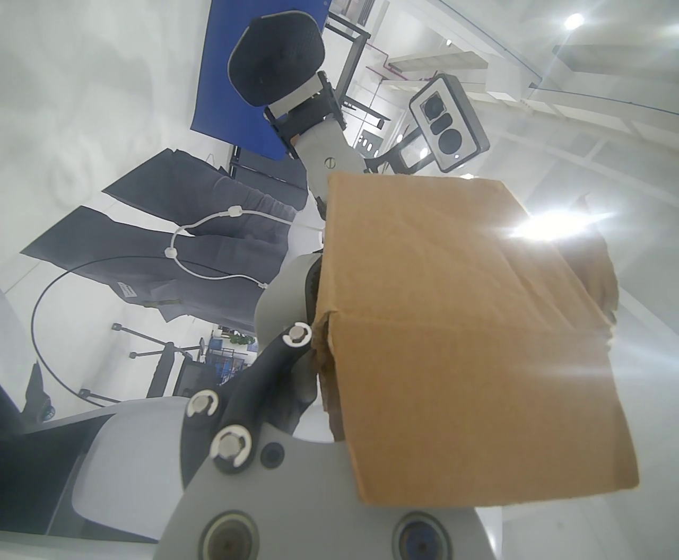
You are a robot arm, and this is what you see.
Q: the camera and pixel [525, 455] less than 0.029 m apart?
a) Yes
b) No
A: b
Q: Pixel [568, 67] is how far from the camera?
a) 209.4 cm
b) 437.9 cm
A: b
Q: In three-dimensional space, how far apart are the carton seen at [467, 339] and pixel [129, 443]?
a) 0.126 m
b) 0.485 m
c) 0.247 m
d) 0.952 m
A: b
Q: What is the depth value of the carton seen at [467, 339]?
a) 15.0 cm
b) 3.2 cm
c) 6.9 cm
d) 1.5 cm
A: c
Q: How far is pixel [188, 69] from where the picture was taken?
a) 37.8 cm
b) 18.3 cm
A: a
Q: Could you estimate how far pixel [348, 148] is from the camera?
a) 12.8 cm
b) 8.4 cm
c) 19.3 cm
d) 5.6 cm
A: c
